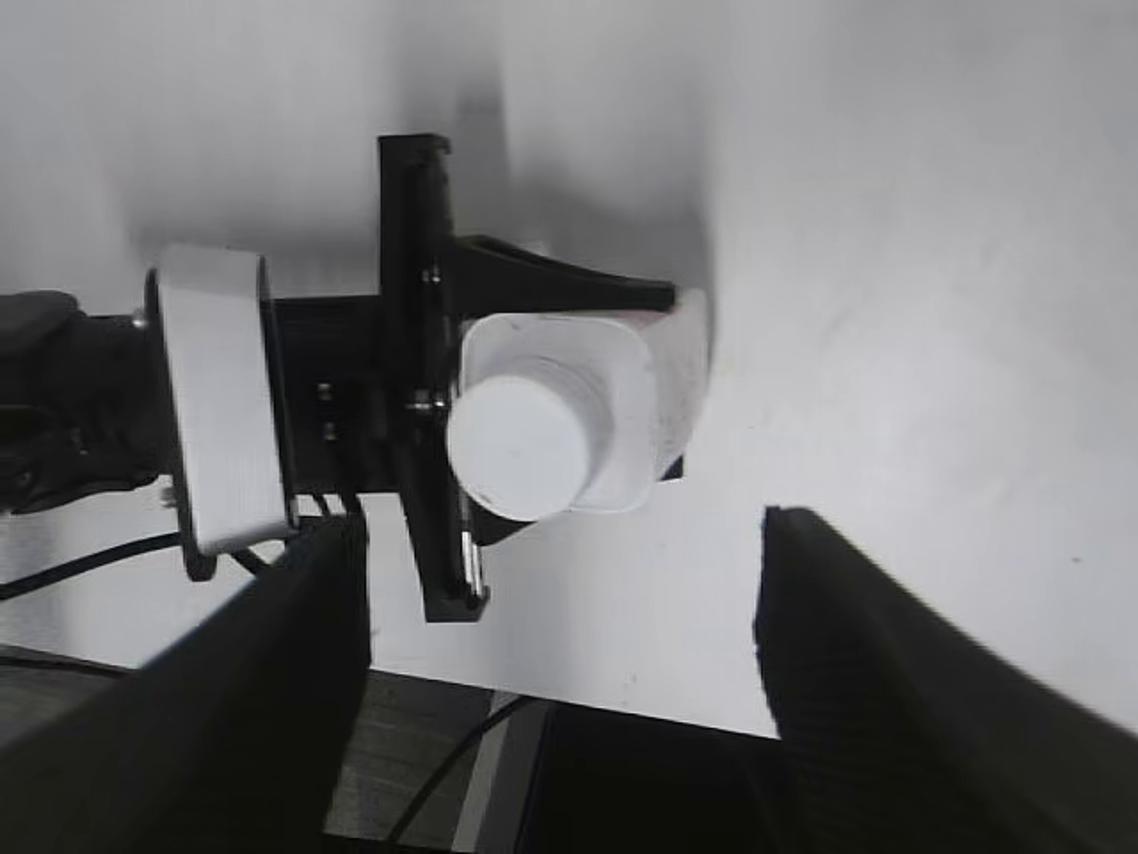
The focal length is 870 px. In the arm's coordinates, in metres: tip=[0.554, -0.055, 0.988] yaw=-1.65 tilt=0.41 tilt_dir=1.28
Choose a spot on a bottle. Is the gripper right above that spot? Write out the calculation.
Bottle: pixel (642, 381)
Spot straight below the gripper: (787, 280)
Gap right in the image ≈ -0.022 m
Gap up in the image ≈ -0.009 m
Image right, in the arm's axes = (cos(yaw), sin(yaw)) = (cos(-1.65), sin(-1.65)) = (-0.079, -0.997)
Image up, in the arm's axes = (-sin(yaw), cos(yaw)) = (0.997, -0.079)
Move = gap right × image right + gap up × image up = -0.022 × (-0.079, -0.997) + (-0.009) × (0.997, -0.079) = (-0.007, 0.023) m
New position = tip + move = (0.554, -0.055) + (-0.007, 0.023) = (0.547, -0.032) m
Distance to move = √((-0.007)² + 0.023²) = 0.024 m
Lined up (within 0.02 m)? 0.024 ≥ 0.02, so no
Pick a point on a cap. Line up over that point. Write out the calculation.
Cap: pixel (520, 442)
Spot straight below the gripper: (787, 280)
Gap right in the image ≈ -0.043 m
Gap up in the image ≈ -0.017 m
Image right, in the arm's axes = (cos(yaw), sin(yaw)) = (cos(-1.65), sin(-1.65)) = (-0.079, -0.997)
Image up, in the arm's axes = (-sin(yaw), cos(yaw)) = (0.997, -0.079)
Move = gap right × image right + gap up × image up = -0.043 × (-0.079, -0.997) + (-0.017) × (0.997, -0.079) = (-0.014, 0.044) m
New position = tip + move = (0.554, -0.055) + (-0.014, 0.044) = (0.540, -0.011) m
Distance to move = √((-0.014)² + 0.044²) = 0.046 m
Lined up to begin with (within 0.02 m)? 0.046 ≥ 0.02, so no
